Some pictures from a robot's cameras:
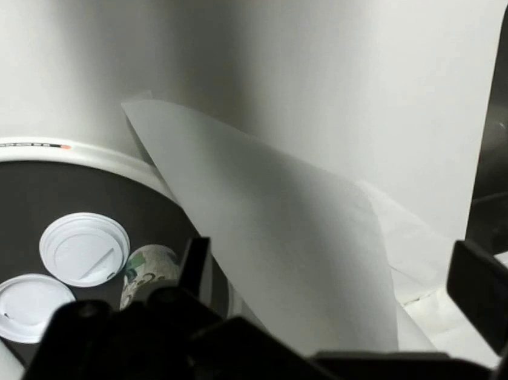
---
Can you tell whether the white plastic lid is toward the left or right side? left
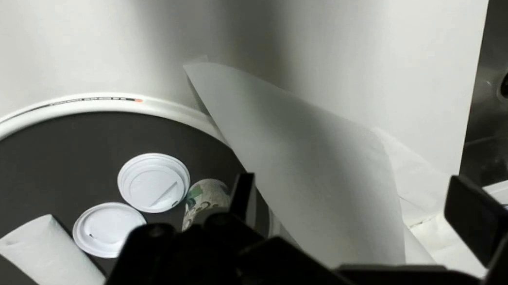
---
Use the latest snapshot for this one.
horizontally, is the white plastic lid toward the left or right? left
